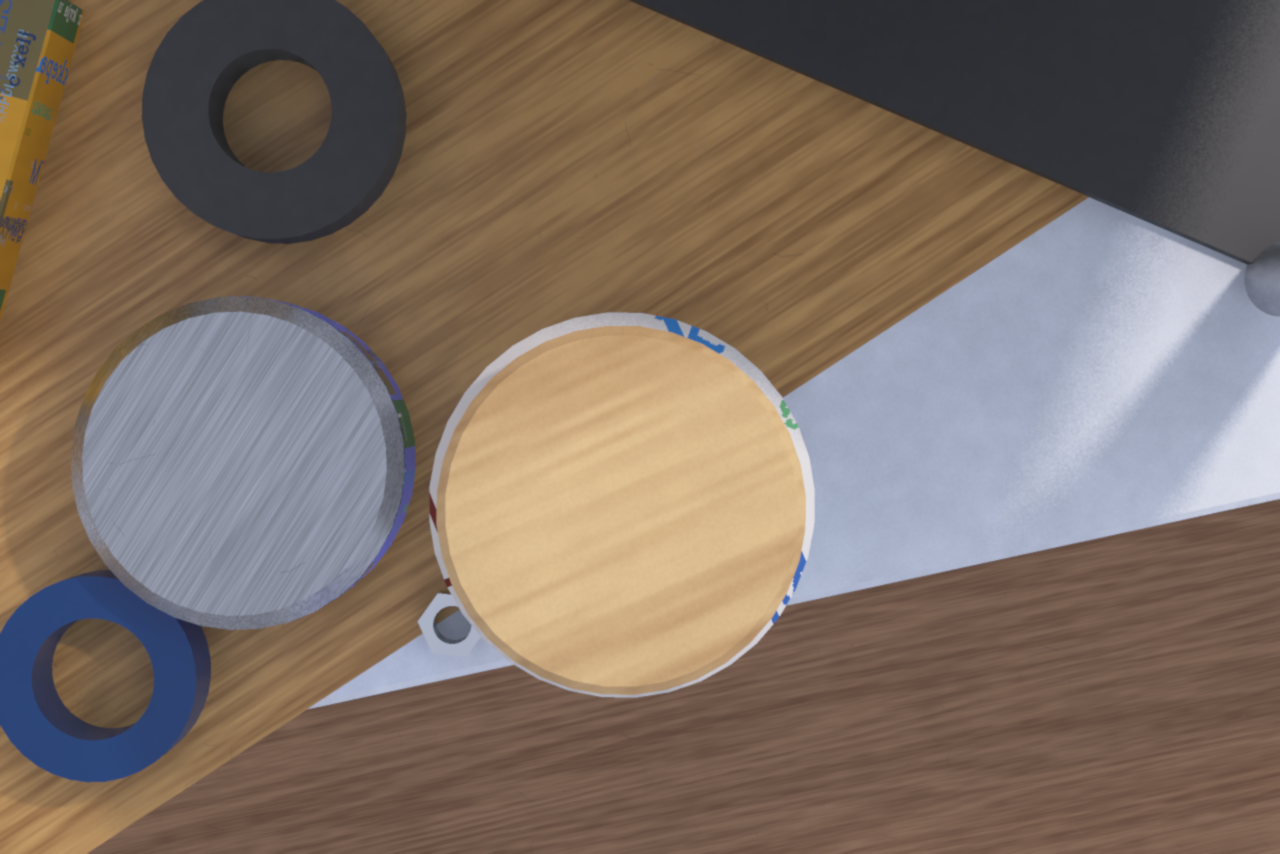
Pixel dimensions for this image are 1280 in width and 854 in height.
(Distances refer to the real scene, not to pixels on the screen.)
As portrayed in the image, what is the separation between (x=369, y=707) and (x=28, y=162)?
0.70 m

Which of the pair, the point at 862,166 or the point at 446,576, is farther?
the point at 862,166

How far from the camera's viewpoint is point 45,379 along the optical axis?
1.822 feet

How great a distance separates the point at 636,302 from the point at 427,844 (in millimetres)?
713

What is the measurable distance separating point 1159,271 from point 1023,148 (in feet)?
0.17

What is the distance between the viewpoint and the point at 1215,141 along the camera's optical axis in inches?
21.60

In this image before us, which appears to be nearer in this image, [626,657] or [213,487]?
[626,657]

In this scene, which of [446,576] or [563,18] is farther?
[563,18]

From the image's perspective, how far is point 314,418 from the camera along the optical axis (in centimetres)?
52.1

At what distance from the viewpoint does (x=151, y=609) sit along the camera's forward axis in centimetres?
53.8

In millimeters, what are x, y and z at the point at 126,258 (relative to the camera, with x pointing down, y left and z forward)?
(-45, 138, 555)

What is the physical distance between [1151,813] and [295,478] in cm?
80.9

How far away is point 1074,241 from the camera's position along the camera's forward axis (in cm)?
55.5

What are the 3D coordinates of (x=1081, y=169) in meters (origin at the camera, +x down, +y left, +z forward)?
(-0.068, -0.117, 0.549)

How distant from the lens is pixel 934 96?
0.55 m

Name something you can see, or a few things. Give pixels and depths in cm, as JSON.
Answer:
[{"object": "jar", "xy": [621, 505], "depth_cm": 42.4}, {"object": "can", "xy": [242, 462], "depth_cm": 52.1}]

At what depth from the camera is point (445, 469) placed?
0.42m

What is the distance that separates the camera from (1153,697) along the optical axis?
119.9cm
